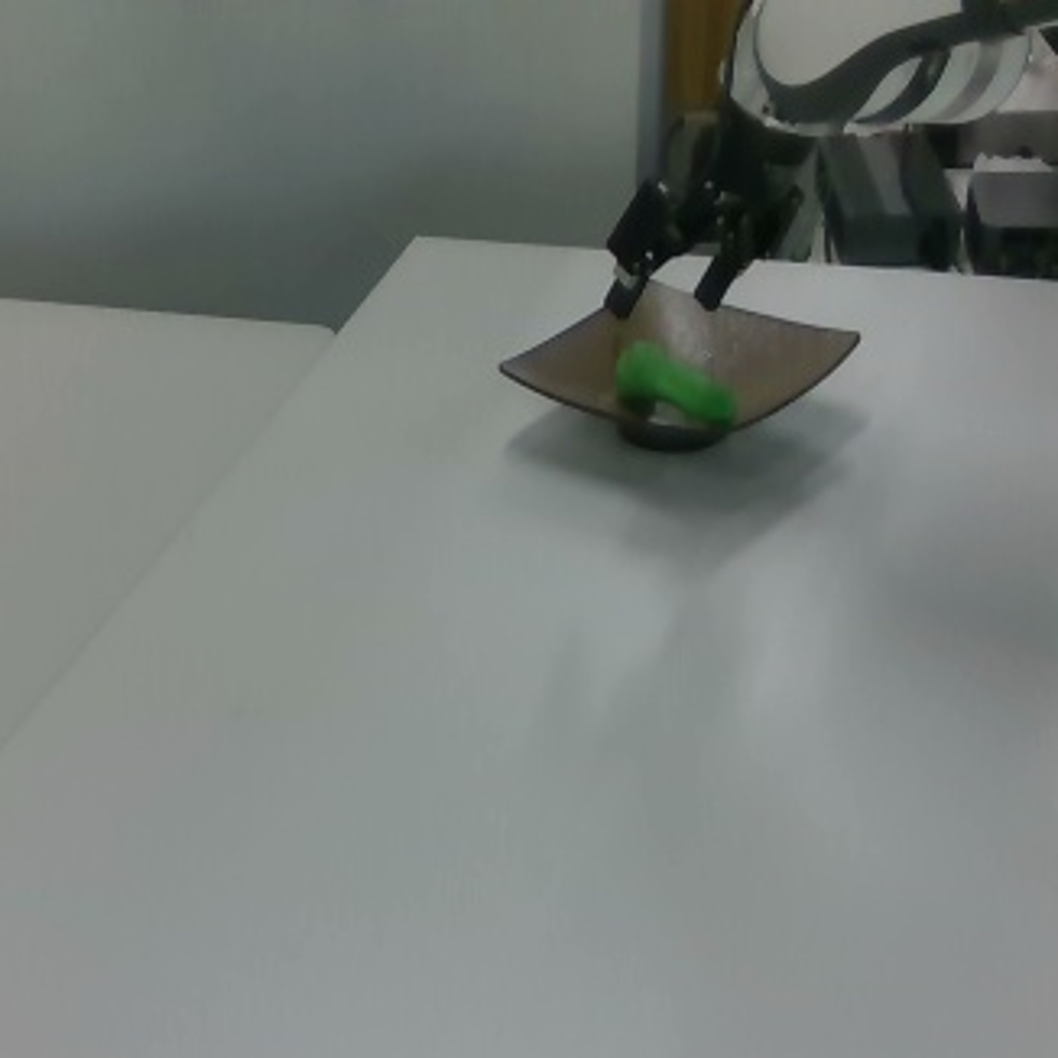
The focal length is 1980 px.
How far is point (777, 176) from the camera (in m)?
1.339
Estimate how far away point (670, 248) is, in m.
1.382
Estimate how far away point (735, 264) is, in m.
1.449
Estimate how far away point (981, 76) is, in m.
1.192
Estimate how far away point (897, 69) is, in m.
1.132
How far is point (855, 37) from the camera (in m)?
1.128
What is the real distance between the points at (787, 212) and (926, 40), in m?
0.321
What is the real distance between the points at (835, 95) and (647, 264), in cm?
24.6
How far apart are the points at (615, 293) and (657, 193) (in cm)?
8.7
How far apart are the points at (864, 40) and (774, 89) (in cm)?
6.7
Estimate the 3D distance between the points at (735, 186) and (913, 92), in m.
0.184
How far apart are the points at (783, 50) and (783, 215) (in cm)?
27.4
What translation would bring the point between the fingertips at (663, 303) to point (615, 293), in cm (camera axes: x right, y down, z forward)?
-4.2, 0.2, -3.8
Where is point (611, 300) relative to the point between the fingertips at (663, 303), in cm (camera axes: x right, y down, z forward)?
-4.4, 0.6, -3.5
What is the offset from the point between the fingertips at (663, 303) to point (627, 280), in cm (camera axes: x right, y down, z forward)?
-3.5, -0.3, -5.3
